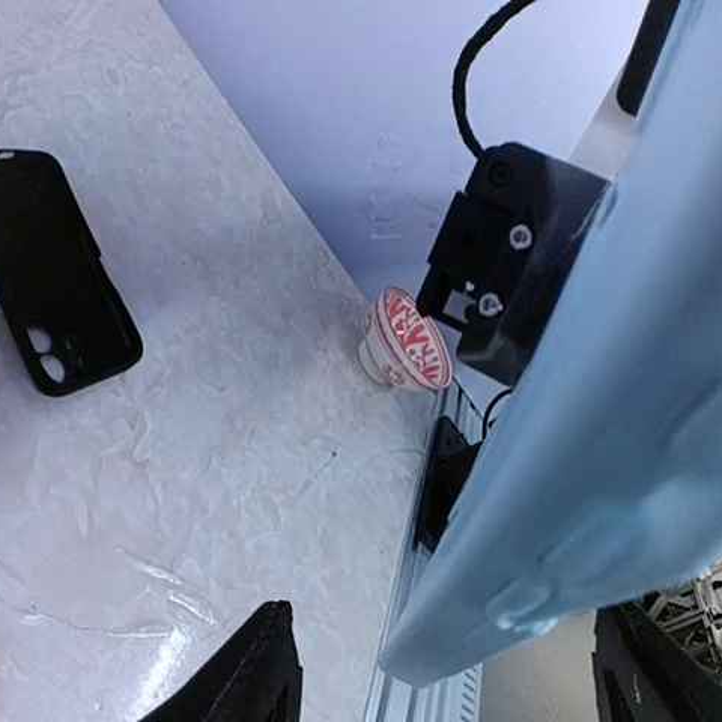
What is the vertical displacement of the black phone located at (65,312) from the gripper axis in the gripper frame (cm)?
up: 0.9
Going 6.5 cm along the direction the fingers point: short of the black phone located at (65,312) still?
yes
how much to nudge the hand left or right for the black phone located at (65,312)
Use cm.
left: 19.6
